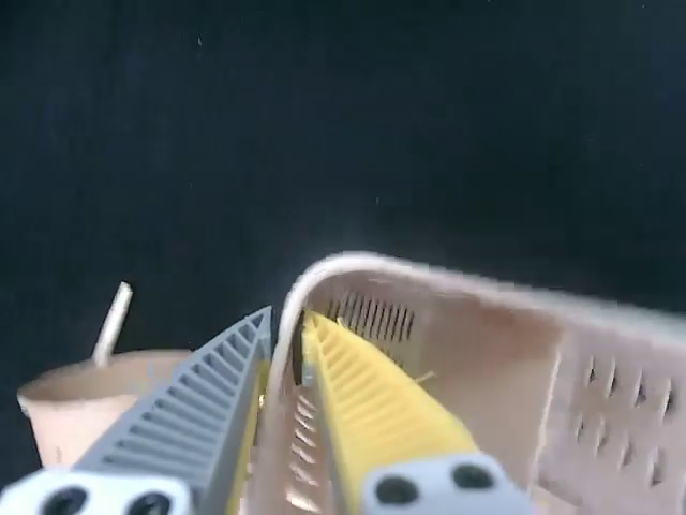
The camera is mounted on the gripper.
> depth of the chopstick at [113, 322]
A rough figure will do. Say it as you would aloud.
two hundred fifty-three millimetres
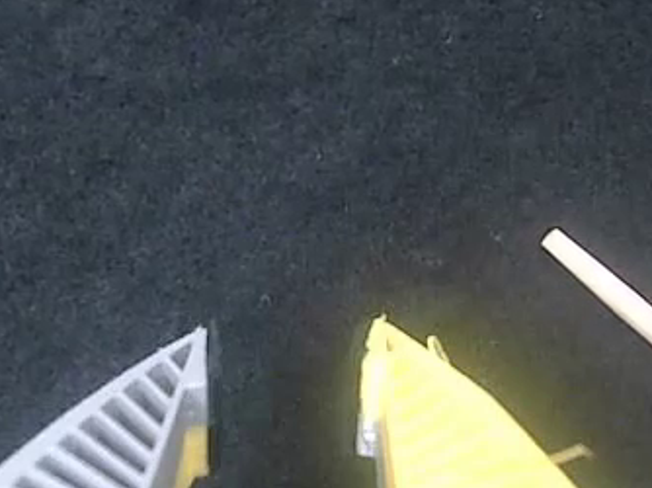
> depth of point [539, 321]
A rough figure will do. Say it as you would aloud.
one hundred seventy-five millimetres
